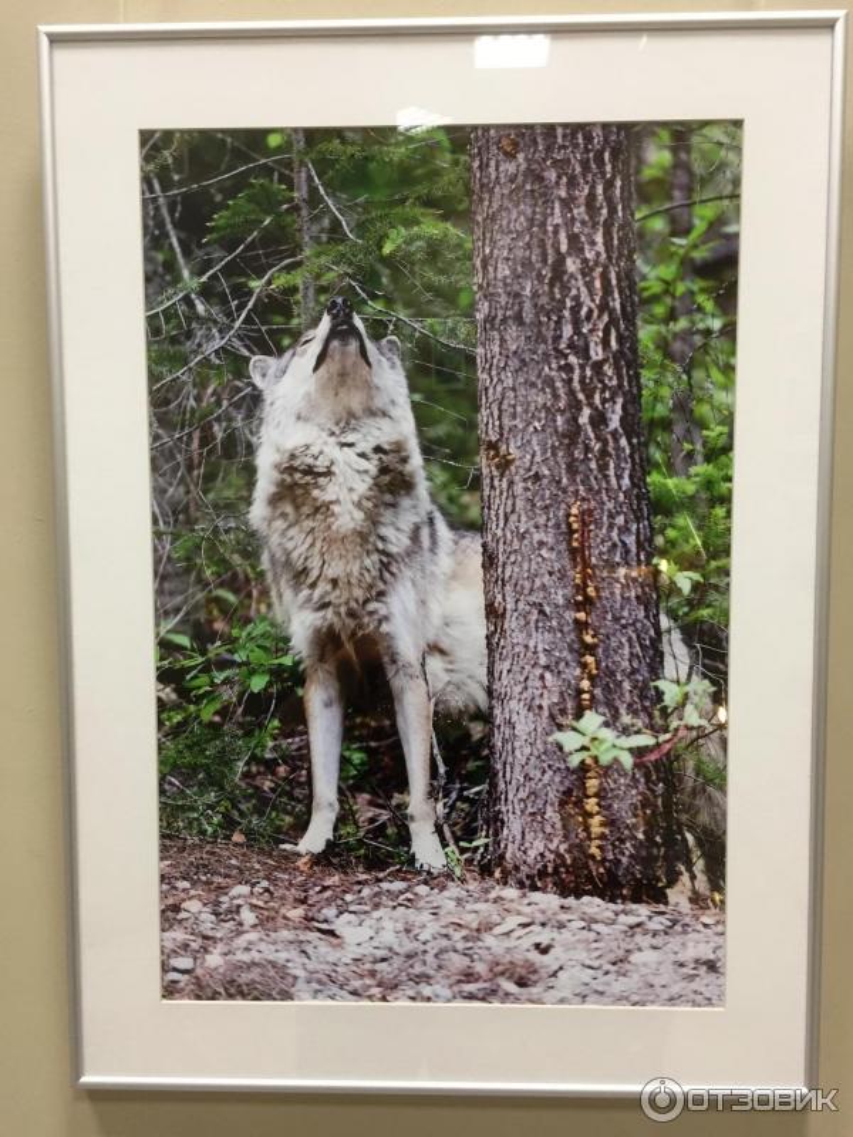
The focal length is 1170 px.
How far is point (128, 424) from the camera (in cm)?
76.8
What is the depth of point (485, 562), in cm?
77.0
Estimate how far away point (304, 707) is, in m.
0.770
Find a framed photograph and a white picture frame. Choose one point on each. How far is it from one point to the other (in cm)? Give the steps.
Framed photograph: at (441, 550), depth ≈ 77.0 cm
White picture frame: at (765, 532), depth ≈ 76.1 cm
Offset in the image plane ≈ 21.2 cm
Depth offset = 77.0 − 76.1 = 0.9 cm
Distance = √(offset in the image plane² + depth offset²) = √(21.2² + 0.9²) = 21.2 cm
